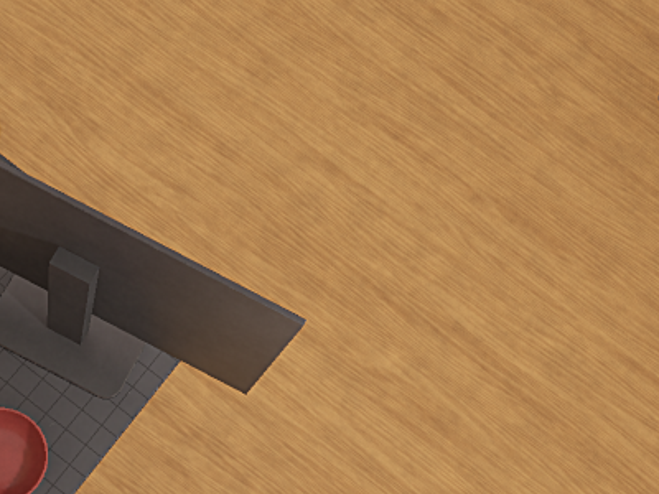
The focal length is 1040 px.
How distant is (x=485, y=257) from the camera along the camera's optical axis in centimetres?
248.3

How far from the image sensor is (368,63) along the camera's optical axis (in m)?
2.595

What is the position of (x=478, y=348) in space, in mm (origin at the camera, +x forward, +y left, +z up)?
(2394, -333, -230)

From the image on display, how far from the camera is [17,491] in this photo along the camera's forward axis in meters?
1.360

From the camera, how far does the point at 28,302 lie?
1.465 meters

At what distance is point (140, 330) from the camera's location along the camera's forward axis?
1.375 metres

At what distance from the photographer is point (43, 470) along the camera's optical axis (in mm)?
1355

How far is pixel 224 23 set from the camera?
99.64 inches

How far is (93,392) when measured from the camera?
56.81 inches

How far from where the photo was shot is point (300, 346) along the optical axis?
2282mm
